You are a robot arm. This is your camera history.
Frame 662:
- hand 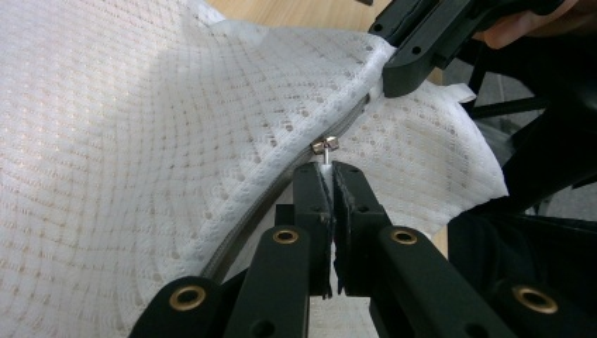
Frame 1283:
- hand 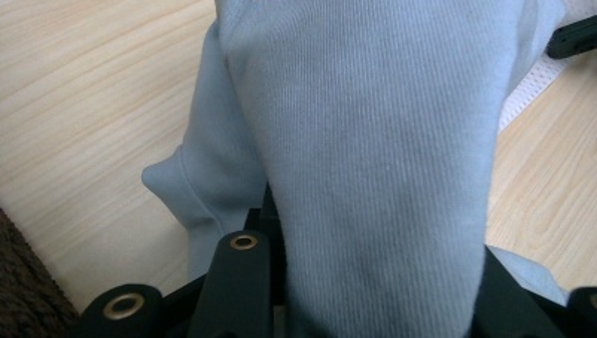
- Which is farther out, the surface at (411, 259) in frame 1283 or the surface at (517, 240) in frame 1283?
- the surface at (517, 240) in frame 1283
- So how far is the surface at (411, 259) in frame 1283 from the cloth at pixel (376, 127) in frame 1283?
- about 2.7 cm
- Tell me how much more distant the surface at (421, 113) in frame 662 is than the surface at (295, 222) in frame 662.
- about 8.3 cm
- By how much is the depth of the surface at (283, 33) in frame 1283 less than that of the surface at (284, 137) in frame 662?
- 4.0 cm
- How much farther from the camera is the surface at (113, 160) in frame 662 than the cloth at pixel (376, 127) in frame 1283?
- 7.4 cm
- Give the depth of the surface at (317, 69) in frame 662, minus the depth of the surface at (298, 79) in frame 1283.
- 6.6 cm
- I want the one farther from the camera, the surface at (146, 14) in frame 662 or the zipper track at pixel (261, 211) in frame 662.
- the surface at (146, 14) in frame 662
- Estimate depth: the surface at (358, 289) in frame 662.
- about 7.7 cm
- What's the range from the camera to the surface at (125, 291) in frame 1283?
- about 6.5 cm
